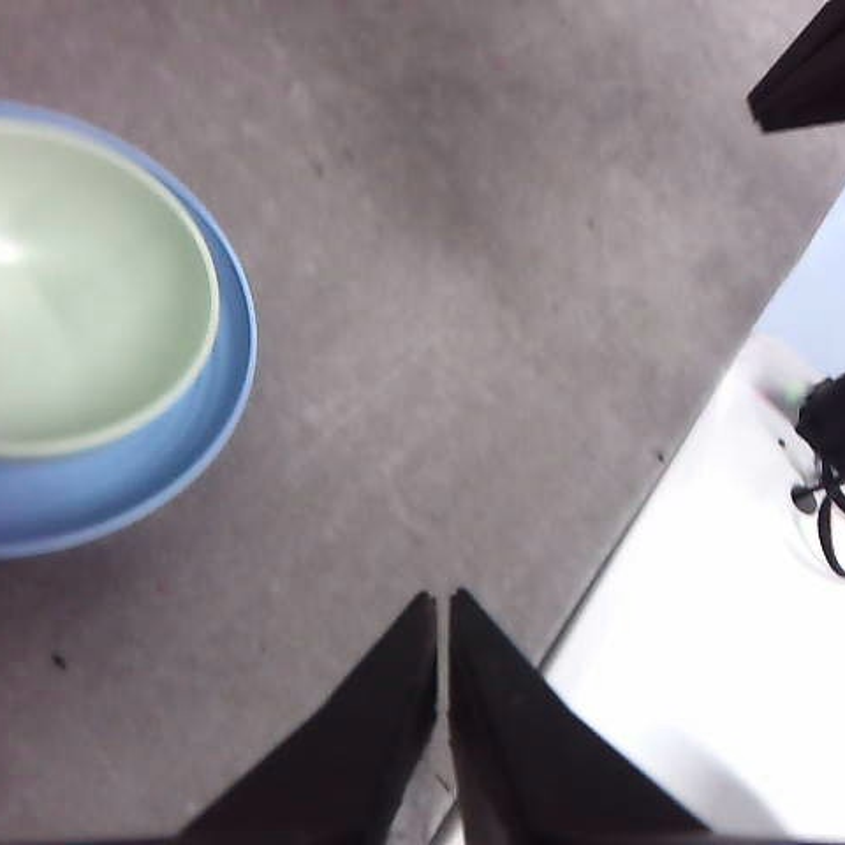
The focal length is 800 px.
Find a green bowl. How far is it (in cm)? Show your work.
Position in the image: (46, 298)
Endpoints: (44, 127), (44, 455)
Size in the image = 455 - 127 = 328 px
Real size ≈ 12.0 cm
Distance from the camera = focal length · real size / size in the image = 800 · 12.0 / 328 = 29.3 cm
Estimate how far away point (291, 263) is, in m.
0.410
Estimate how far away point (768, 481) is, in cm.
48.9
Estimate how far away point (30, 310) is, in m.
0.306
